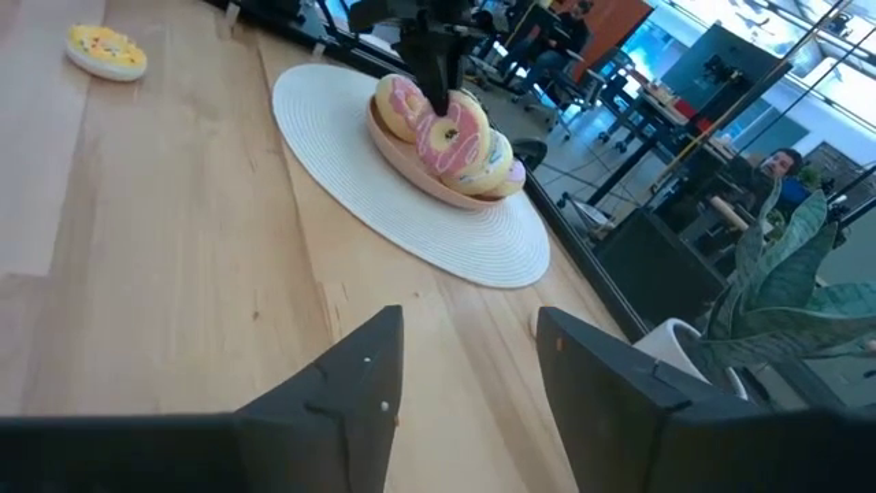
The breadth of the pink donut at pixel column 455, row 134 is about 76 mm.
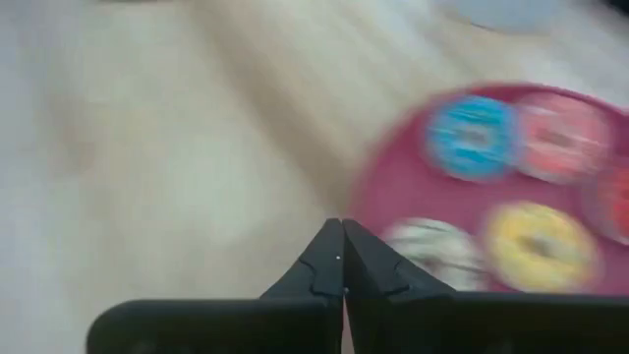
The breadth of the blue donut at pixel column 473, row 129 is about 48 mm.
